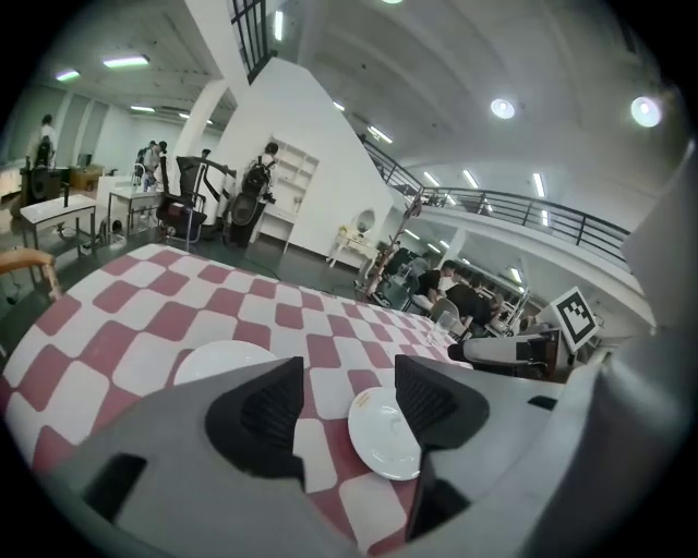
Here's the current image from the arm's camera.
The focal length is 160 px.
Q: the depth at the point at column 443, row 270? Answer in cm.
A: 229 centimeters
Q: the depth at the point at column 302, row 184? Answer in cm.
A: 299 centimeters
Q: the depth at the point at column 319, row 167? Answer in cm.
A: 291 centimeters
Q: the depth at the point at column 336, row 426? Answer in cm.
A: 18 centimeters
